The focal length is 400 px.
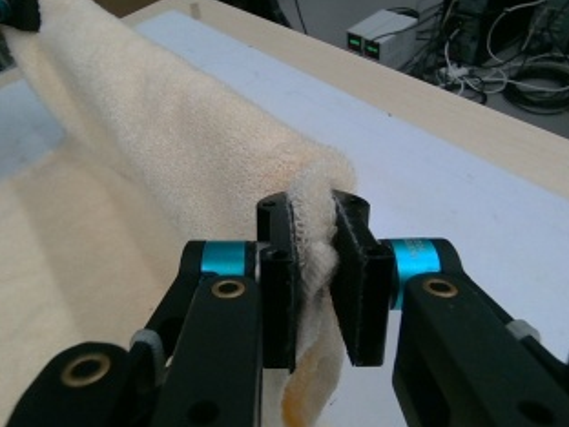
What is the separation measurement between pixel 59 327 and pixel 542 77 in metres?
1.599

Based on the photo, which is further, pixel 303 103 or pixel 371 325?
pixel 303 103

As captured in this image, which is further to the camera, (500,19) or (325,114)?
(500,19)

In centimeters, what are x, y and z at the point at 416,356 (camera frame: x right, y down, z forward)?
(2.3, 2.5, 6.9)

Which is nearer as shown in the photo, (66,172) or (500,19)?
(66,172)

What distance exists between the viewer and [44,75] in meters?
0.270

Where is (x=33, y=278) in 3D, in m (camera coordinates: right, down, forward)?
(-0.174, 0.045, 0.266)

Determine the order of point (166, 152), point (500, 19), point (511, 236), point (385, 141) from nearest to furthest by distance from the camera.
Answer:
point (166, 152) < point (511, 236) < point (385, 141) < point (500, 19)

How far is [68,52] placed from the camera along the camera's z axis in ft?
0.810

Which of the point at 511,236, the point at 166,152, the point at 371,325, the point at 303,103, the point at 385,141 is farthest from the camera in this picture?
the point at 303,103

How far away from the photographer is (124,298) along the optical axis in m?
0.247

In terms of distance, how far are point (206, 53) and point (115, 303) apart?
312 mm

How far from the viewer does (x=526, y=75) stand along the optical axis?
1.359 m

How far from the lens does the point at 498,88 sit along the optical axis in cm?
136.1

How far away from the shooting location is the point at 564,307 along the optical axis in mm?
209

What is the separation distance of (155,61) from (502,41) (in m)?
1.589

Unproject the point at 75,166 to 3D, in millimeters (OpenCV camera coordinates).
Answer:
(-185, -41, 342)

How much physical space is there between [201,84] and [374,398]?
0.177m

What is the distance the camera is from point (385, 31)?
1.407 m

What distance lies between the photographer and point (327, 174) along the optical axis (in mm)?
133

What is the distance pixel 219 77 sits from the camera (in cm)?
40.7

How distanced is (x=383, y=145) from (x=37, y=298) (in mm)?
268

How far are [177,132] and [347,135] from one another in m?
0.165
